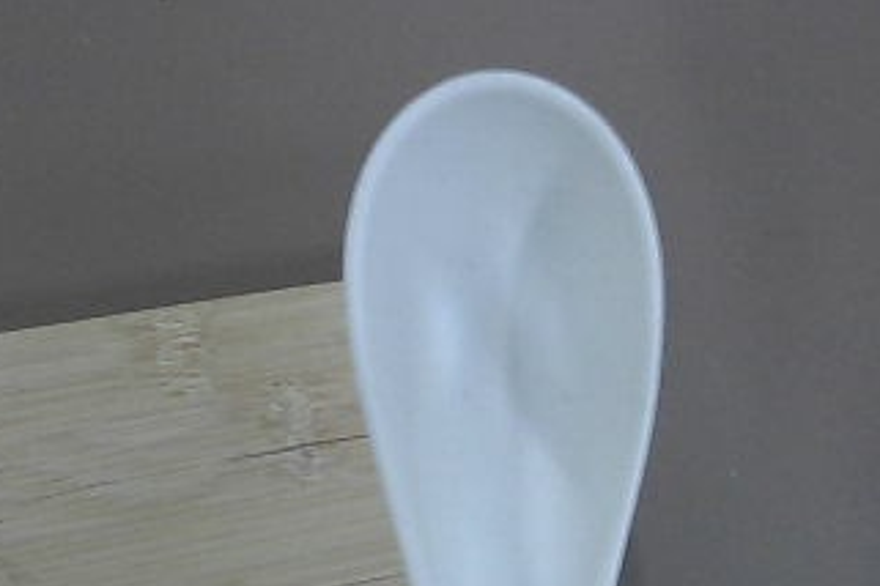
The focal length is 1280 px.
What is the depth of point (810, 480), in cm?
31.1
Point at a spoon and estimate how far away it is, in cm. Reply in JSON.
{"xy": [503, 228], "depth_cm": 17.6}
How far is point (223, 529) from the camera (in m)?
0.266
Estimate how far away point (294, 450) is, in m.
0.270
